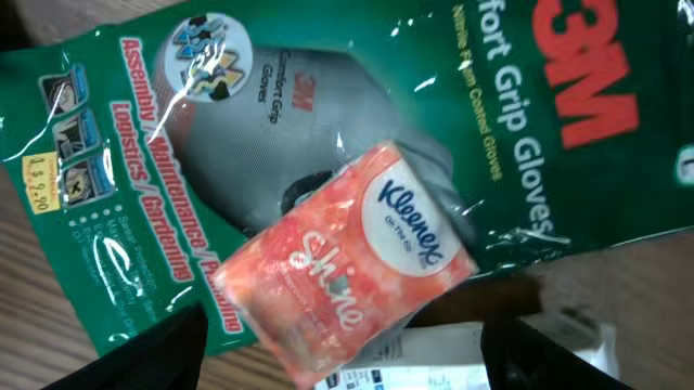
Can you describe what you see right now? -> A small orange-red tissue pack is in front of a green package of work gloves, with a white item partly visible below, on a brown striped surface.
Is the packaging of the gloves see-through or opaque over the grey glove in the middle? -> See-through
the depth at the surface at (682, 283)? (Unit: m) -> 0.160 metres.
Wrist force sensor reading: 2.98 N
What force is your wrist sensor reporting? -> 2.98 N
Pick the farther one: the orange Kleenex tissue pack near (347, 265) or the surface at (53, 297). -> The surface at (53, 297).
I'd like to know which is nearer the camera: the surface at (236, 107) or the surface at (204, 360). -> The surface at (236, 107).
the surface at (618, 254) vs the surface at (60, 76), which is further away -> The surface at (618, 254).
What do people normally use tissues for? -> They are used for wiping the nose, face or hands.
